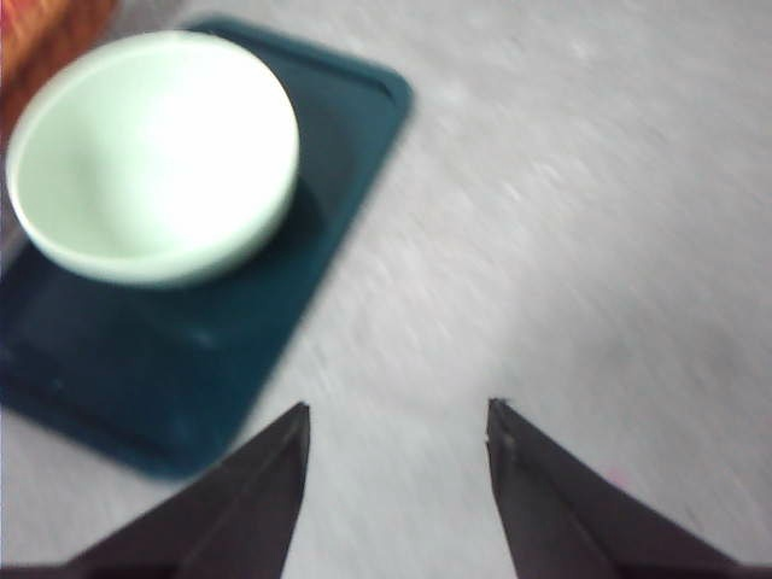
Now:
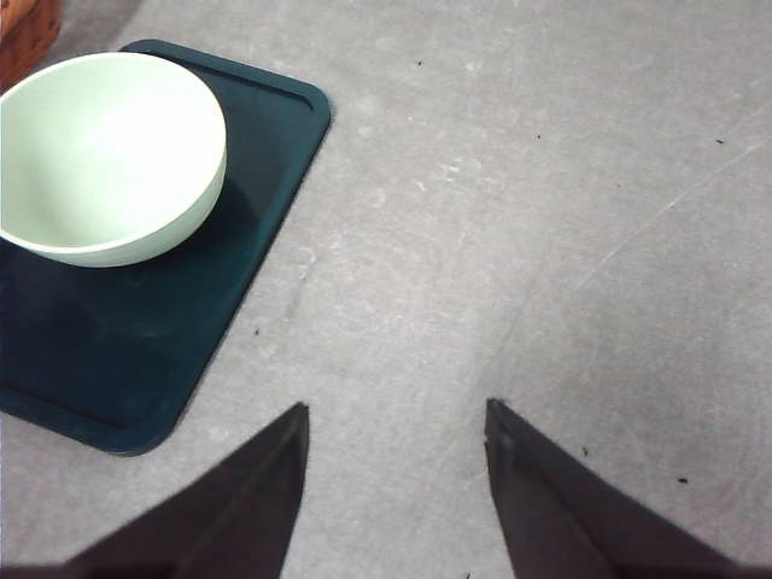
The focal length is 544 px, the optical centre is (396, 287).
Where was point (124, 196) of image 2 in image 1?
[184, 192]
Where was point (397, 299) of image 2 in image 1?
[476, 324]
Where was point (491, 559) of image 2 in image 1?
out of view
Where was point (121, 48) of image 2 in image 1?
[184, 23]
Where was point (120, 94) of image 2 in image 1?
[181, 80]
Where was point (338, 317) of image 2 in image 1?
[408, 342]
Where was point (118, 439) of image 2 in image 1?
[166, 466]
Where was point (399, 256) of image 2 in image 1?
[482, 272]
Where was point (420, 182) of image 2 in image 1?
[510, 185]
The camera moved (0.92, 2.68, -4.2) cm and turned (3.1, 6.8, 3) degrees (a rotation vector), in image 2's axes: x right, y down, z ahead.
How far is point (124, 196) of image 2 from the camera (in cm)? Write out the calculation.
Match in image 1: (184, 192)
Lens distortion: small
Without the rotation = (184, 192) rotated by (-3.1, -6.8, -3) degrees = (103, 231)
Parallax in y = 231 − 196 = 35 px
Pixels from centre = 231 − 287 = -56 px
Depth = (focal length × move down − pixels from centre × move ahead) / parallax = (544 × 2.68 − (-56) × (-4.2)) / 35 = (1457.92 − 235.2) / 35 = 1222.72 / 35 = 34.9 cm
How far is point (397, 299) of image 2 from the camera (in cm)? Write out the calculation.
Match in image 1: (476, 324)
Lens distortion: small
Without the rotation = (476, 324) rotated by (-3.1, -6.8, -3) degrees = (414, 351)
Parallax in y = 351 − 299 = 52 px
Pixels from centre = 351 − 287 = 64 px
Depth = (focal length × move down − pixels from centre × move ahead) / parallax = (544 × 2.68 − 64 × (-4.2)) / 52 = (1457.92 − (-268.8)) / 52 = 1726.72 / 52 = 33.2 cm
